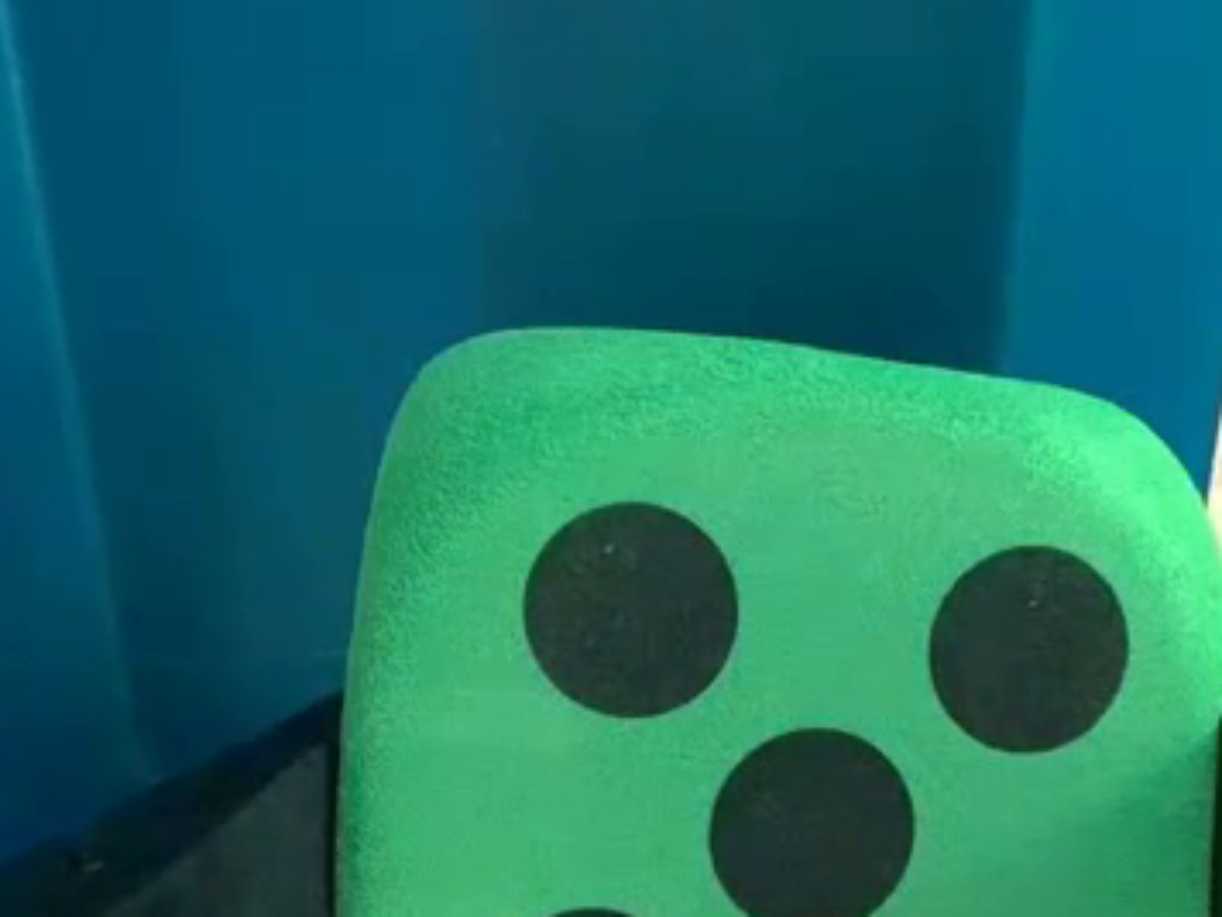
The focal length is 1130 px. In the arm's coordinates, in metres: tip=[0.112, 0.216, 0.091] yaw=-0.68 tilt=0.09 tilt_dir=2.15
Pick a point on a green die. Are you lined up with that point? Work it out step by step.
Green die: at (787, 650)
Spot straight below the gripper: (795, 747)
Error right in the picture ≈ -0.002 m
Error up in the picture ≈ 0.017 m
Picture right, in the arm's axes = (cos(yaw), sin(yaw)) = (cos(-0.68), sin(-0.68)) = (0.778, -0.629)
Picture up, in the arm's axes = (-sin(yaw), cos(yaw)) = (0.629, 0.778)
Move = error right · picture right + error up · picture up = -0.002 · (0.778, -0.629) + 0.017 · (0.629, 0.778) = (0.009, 0.014) m
Target = tip + move = (0.112, 0.216) + (0.009, 0.014) = (0.121, 0.230) m
Distance to move = √(0.009² + 0.014²) = 0.017 m
Lined up (within 0.02 m)? 0.017 < 0.02, so yes
